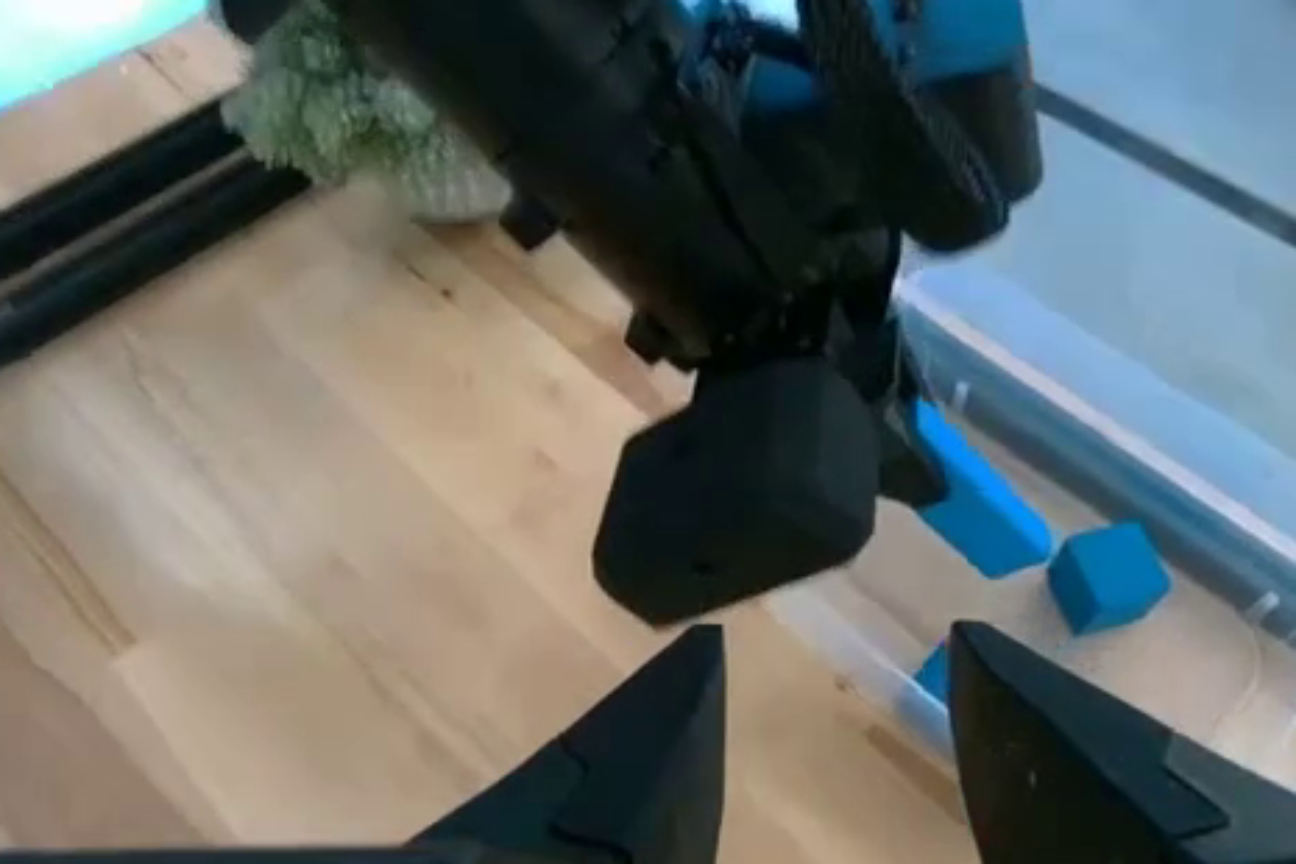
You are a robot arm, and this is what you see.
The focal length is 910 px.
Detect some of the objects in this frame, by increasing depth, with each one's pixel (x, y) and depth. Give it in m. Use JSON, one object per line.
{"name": "blue cube", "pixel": [1102, 578], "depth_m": 0.328}
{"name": "green potted plant", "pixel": [313, 101], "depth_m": 0.366}

